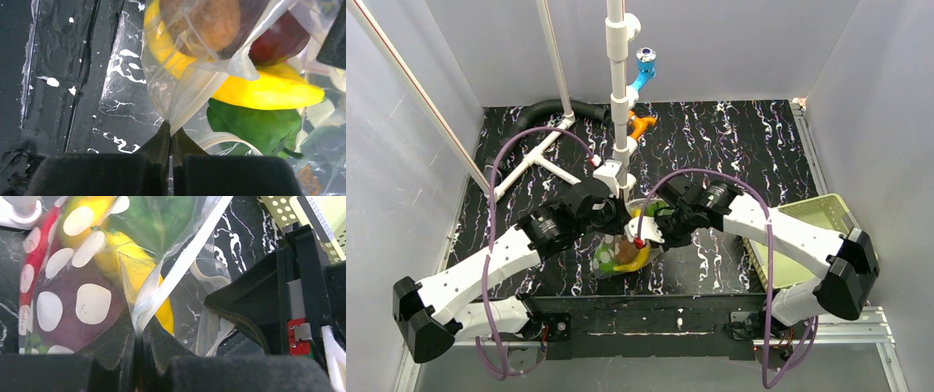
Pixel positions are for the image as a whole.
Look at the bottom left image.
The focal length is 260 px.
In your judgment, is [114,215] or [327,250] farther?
[327,250]

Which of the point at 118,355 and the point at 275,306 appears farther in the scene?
the point at 275,306

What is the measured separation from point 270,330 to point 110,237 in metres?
0.110

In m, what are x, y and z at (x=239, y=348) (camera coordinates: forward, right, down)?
(0.432, 0.104, 0.087)

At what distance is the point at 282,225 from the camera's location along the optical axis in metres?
0.443

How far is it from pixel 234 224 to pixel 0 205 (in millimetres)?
325

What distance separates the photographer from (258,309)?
18.4 cm

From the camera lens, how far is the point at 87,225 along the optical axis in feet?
0.514

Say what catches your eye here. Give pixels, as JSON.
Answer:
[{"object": "white zip strip", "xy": [205, 229]}]

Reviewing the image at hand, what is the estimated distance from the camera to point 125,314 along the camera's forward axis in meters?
0.121

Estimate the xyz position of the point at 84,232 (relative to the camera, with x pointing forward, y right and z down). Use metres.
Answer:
(0.155, -0.056, -0.039)

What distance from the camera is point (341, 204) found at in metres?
0.525

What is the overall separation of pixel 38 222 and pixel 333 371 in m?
0.281

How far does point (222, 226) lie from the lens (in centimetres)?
40.5

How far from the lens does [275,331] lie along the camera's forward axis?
0.158 m

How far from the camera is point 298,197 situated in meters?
0.372

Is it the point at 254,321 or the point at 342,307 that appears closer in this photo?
the point at 342,307

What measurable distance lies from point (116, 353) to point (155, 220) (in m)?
0.104
